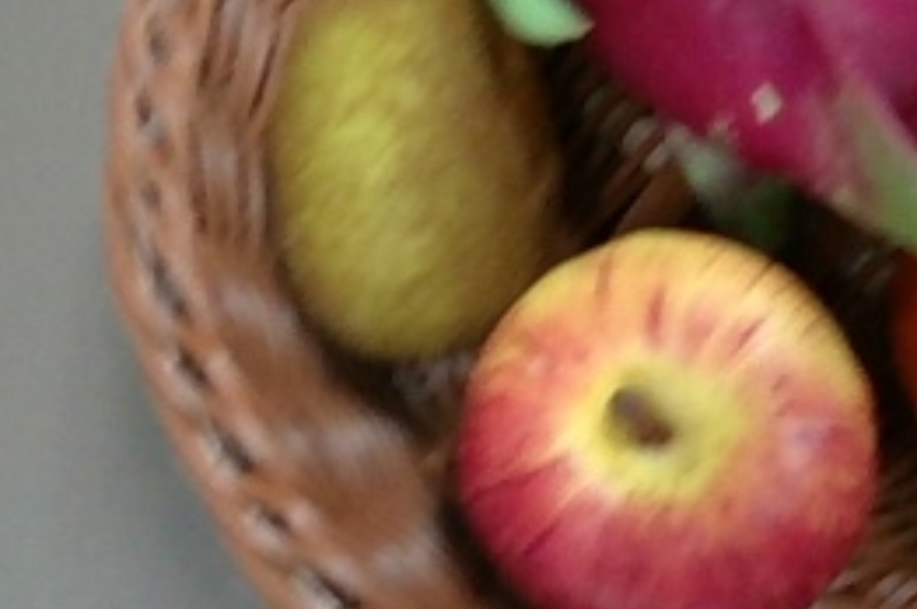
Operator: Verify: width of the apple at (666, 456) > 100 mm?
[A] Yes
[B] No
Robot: [B] No
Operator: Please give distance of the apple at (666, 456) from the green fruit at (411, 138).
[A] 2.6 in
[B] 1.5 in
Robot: [A] 2.6 in
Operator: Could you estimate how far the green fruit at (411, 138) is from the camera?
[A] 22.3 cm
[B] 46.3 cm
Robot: [A] 22.3 cm
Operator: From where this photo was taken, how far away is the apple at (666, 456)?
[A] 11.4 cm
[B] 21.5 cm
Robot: [B] 21.5 cm
